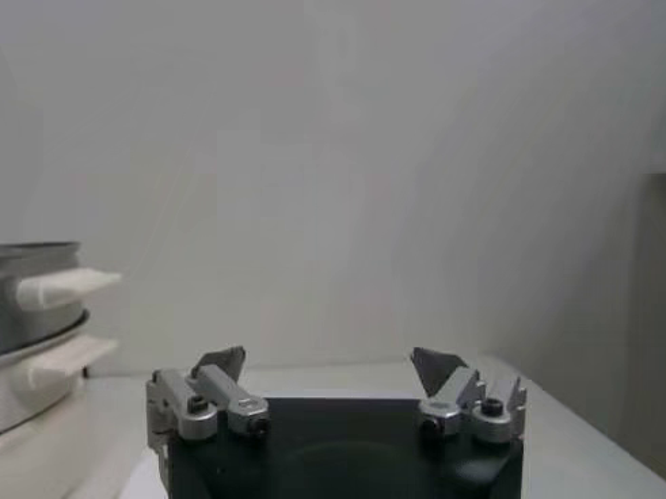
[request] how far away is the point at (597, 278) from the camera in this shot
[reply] 29.3 inches
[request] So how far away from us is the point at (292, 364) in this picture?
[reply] 27.4 inches
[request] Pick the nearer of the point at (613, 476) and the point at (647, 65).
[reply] the point at (613, 476)
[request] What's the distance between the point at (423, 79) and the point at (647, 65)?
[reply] 13.8 inches
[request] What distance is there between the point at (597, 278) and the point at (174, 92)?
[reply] 28.6 inches
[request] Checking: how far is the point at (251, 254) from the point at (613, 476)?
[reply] 19.7 inches
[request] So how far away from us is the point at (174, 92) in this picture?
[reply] 25.1 inches
